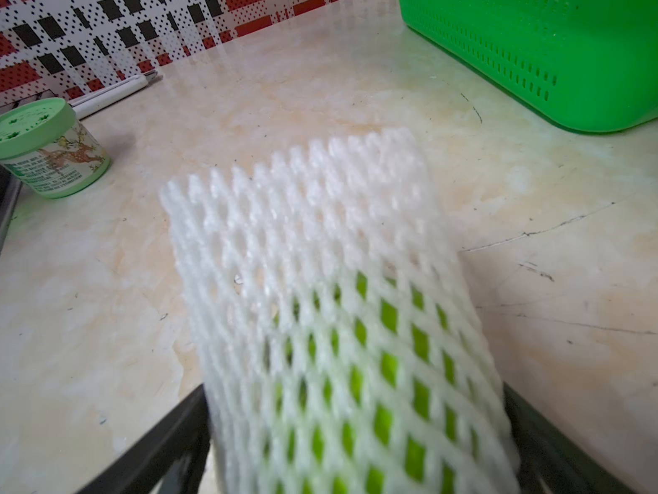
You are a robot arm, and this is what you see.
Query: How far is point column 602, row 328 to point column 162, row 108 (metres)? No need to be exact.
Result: 0.43 m
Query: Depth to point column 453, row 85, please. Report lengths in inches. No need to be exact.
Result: 10 in
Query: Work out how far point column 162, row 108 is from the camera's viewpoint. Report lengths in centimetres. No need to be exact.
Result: 34 cm
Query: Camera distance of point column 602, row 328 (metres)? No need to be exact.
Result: 0.12 m
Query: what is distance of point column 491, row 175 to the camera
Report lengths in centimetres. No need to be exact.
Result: 18 cm
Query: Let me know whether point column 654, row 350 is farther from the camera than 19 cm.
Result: nope
